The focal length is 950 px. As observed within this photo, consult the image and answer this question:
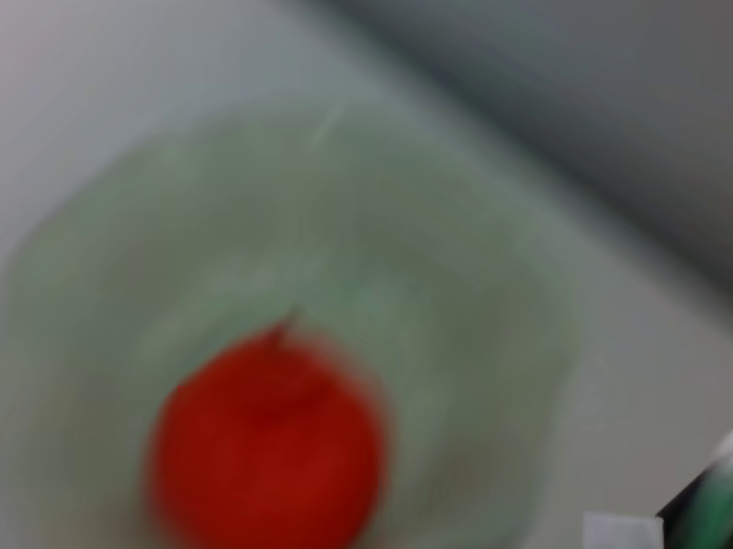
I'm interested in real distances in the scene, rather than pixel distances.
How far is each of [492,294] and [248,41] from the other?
0.20 m

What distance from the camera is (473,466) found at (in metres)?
0.36

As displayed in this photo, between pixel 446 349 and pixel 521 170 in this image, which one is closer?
pixel 446 349

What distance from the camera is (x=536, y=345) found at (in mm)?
402

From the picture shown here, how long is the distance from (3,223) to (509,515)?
260mm

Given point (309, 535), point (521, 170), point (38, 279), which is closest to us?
point (309, 535)

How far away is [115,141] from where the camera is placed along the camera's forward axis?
467 millimetres

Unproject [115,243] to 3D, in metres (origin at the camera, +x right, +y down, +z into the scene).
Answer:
(-0.102, -0.012, 0.389)

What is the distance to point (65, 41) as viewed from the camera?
50.5 centimetres

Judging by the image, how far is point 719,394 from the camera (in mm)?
403

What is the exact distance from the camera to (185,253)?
1.332 ft

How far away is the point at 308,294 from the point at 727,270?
211 millimetres

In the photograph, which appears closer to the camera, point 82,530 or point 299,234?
point 82,530

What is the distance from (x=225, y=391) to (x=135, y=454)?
0.07m

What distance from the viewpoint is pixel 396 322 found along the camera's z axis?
1.351ft

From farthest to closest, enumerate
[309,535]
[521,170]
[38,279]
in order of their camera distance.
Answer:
[521,170]
[38,279]
[309,535]

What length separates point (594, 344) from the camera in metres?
0.41

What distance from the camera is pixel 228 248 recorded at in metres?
0.42

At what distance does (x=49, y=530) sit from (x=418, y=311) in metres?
0.17

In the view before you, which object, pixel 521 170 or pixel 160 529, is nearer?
pixel 160 529

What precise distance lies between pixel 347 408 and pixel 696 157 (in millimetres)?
223

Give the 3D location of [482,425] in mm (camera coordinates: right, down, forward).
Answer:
(46, 60, 374)

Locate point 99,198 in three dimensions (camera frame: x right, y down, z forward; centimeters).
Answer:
(-11.1, -3.2, 40.1)
